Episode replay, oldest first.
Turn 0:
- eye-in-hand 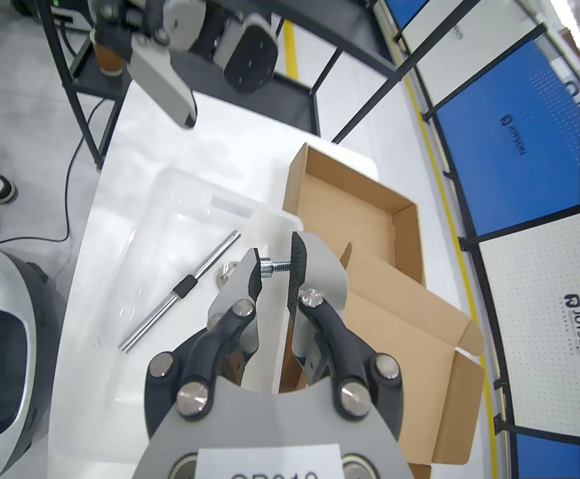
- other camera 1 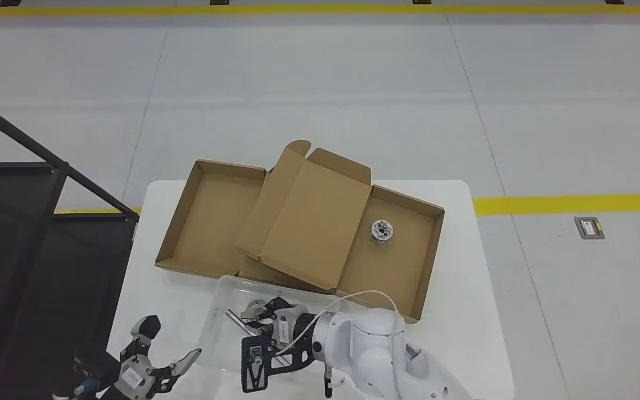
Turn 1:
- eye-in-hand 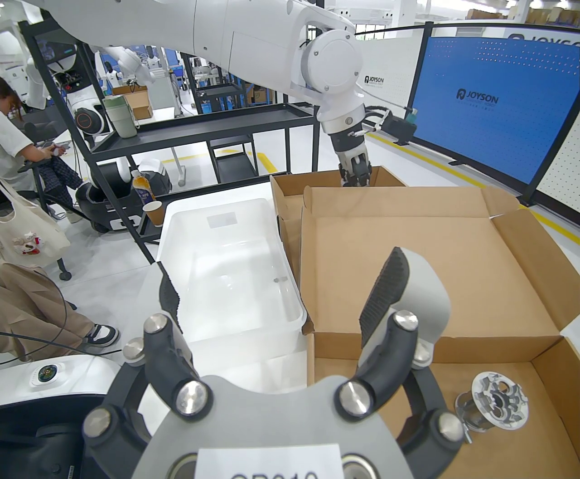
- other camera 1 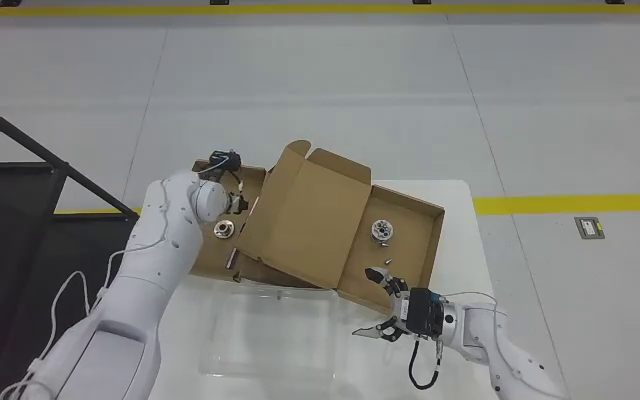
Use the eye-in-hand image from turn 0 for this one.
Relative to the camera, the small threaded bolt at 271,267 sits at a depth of 116 mm.
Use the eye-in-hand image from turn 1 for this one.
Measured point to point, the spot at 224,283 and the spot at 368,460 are 383 mm apart.
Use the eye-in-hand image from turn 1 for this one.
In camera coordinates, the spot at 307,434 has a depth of 51 mm.
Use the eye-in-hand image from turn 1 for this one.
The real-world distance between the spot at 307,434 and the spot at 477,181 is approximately 2317 mm.
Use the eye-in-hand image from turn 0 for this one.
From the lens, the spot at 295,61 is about 1592 mm away.
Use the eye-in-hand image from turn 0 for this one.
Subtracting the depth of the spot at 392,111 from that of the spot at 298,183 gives -1609 mm.
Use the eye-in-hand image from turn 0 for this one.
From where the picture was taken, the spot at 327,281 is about 95 mm away.
